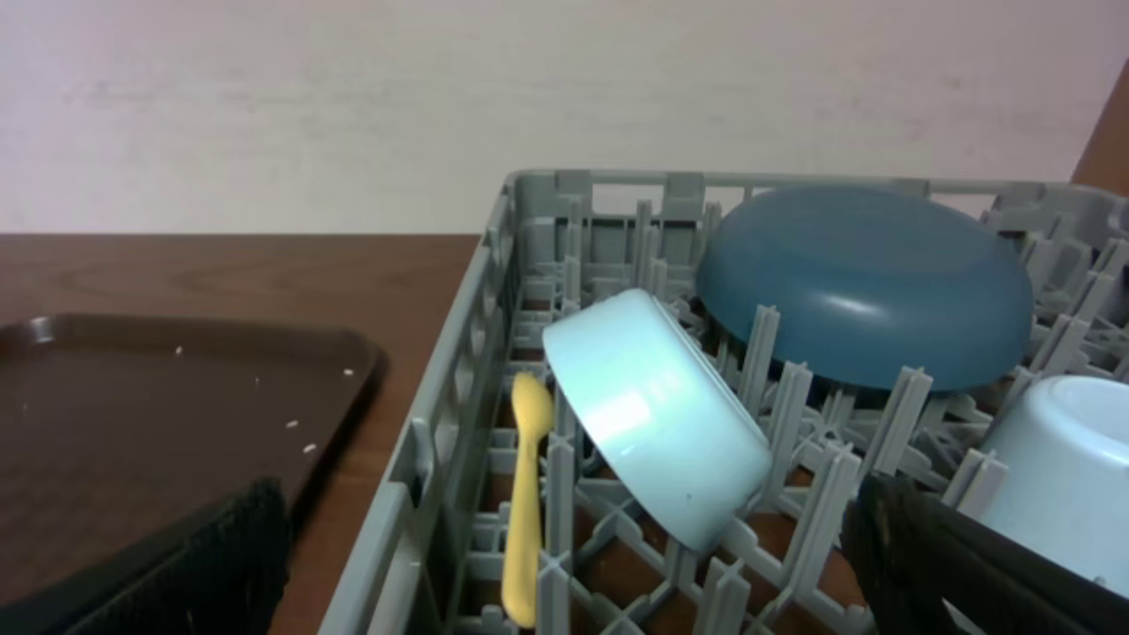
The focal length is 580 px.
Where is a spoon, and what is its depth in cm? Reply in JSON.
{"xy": [531, 397], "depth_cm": 32.6}
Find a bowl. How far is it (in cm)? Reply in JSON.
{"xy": [676, 434], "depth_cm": 20.6}
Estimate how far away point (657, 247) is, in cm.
49.8
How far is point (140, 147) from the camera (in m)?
0.562
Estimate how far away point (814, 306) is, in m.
0.307
